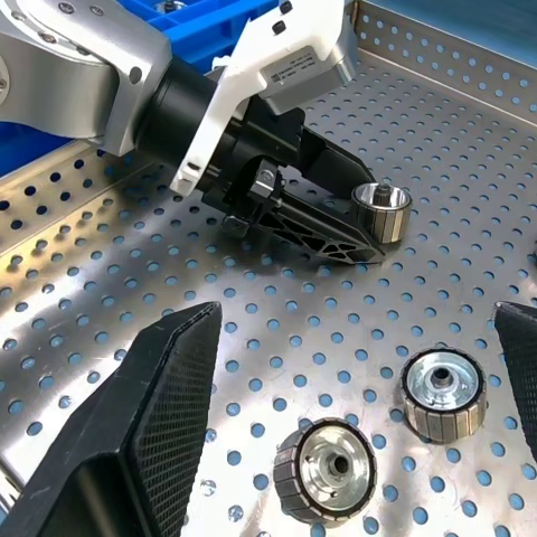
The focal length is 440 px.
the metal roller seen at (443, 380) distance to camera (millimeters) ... 184
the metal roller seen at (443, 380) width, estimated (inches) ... 1.3
